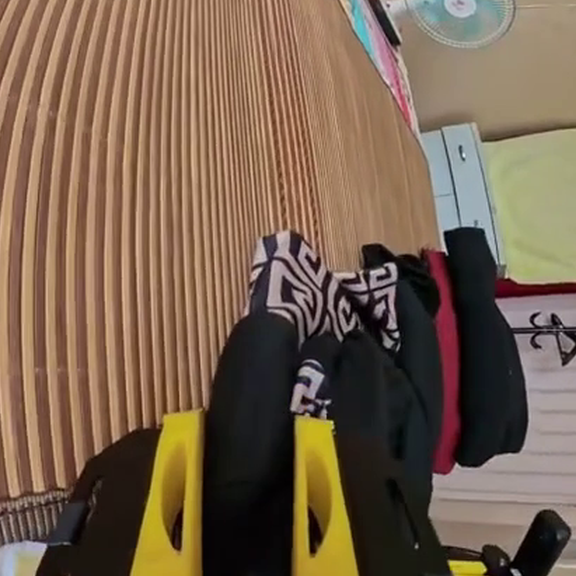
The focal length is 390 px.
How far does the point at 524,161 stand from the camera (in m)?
2.194

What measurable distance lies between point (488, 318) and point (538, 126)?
2.332 m

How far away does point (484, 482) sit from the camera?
7.306 feet

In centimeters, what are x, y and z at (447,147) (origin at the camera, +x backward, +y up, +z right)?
(-223.6, 86.4, 91.4)

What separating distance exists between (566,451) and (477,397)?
87.18 inches

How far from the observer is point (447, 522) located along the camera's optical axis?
2.221 meters

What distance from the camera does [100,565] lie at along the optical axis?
0.058 m

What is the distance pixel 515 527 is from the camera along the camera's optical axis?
2.009 meters

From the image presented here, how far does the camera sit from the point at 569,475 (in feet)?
6.486

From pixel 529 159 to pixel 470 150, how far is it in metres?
0.400

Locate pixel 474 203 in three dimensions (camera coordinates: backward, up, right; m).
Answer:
(-2.122, 0.519, 1.018)

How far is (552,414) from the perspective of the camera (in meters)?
2.109

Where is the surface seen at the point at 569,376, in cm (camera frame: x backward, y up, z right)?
(-210.1, -40.4, 177.1)

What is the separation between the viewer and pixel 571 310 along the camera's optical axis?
7.086ft

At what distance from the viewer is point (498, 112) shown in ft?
7.045

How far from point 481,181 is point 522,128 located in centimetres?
58.5
